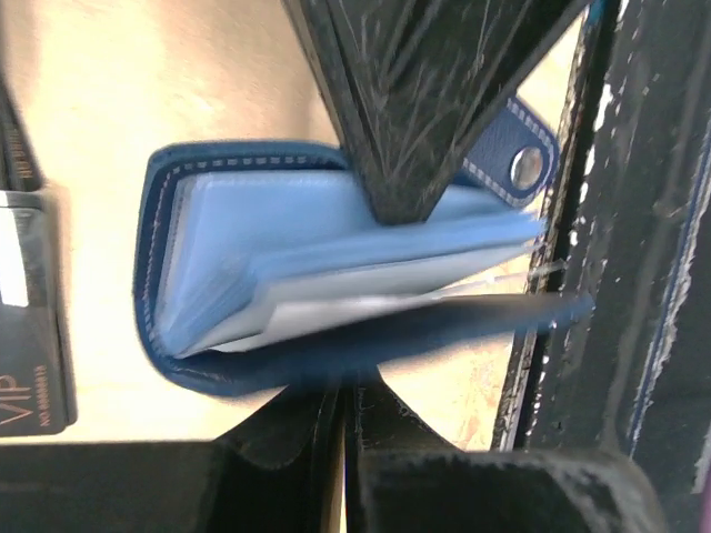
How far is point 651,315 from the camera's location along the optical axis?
22.7cm

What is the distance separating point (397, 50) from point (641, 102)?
0.17 meters

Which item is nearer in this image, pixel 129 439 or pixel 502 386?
pixel 129 439

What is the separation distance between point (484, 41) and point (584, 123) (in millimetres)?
136

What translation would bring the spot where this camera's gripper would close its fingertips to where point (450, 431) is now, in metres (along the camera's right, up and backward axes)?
(0.047, -0.052, -0.074)

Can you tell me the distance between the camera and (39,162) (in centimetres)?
16.4

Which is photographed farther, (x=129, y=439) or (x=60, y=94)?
(x=129, y=439)

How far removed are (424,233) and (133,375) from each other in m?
0.14

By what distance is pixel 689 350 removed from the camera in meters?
0.23

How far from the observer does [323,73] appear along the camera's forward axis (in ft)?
0.29

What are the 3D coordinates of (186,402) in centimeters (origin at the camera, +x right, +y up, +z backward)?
(-6.7, -5.4, -19.2)

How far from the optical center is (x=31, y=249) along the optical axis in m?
0.16

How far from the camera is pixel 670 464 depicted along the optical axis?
0.25 m

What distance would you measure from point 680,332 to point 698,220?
0.184 feet

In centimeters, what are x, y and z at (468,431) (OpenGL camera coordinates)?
(5.4, -7.9, -22.4)

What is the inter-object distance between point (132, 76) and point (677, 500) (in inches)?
13.06

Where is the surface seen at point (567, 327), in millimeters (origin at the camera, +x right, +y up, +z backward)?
(100, -28, -220)

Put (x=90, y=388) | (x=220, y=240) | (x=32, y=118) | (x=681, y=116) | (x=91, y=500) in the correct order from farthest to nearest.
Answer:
1. (x=681, y=116)
2. (x=90, y=388)
3. (x=32, y=118)
4. (x=220, y=240)
5. (x=91, y=500)

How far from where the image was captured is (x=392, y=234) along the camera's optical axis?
4.03 inches

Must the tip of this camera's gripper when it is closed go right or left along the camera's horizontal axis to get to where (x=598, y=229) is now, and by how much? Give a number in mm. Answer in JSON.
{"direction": "right", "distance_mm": 113}

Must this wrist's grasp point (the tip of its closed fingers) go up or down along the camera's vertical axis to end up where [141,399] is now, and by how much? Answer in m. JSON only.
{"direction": "down", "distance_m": 0.026}

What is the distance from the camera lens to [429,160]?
0.10 m

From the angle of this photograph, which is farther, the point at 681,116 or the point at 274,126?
the point at 681,116

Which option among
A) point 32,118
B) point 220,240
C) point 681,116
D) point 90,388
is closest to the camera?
point 220,240

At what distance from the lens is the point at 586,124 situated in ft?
0.67

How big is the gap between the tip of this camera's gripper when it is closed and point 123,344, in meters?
0.09

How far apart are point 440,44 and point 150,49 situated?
117 millimetres
